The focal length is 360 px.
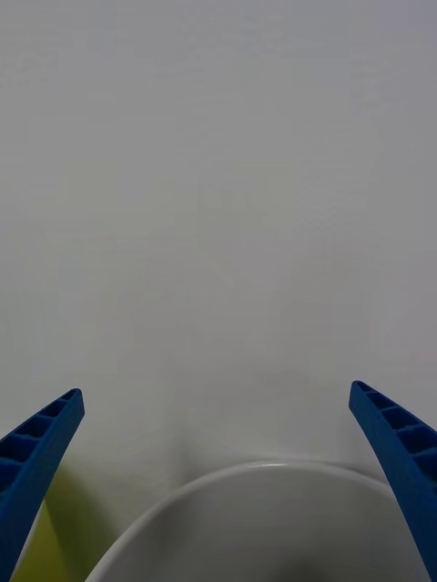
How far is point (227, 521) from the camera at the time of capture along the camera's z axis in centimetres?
22.5

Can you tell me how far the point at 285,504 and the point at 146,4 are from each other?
29.9 cm

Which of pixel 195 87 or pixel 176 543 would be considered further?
pixel 176 543

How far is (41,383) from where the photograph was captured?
255 mm

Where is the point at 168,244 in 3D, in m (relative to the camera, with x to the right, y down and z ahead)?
(-0.029, -0.029, 0.215)

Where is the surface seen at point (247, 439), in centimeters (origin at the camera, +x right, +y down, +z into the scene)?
(2.0, 9.8, 23.5)

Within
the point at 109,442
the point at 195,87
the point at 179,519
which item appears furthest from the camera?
the point at 109,442

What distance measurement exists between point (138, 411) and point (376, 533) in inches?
6.46

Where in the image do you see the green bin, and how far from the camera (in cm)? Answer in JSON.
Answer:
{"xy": [46, 546], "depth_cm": 24.9}

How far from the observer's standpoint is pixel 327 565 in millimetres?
226

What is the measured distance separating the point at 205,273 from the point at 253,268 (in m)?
0.029

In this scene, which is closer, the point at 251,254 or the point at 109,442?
the point at 251,254

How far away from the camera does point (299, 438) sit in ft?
0.756

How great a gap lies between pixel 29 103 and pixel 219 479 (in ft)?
0.835

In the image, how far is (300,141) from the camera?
0.190 metres

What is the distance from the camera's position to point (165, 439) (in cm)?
24.7

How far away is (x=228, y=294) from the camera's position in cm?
21.4

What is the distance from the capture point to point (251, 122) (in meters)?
0.192
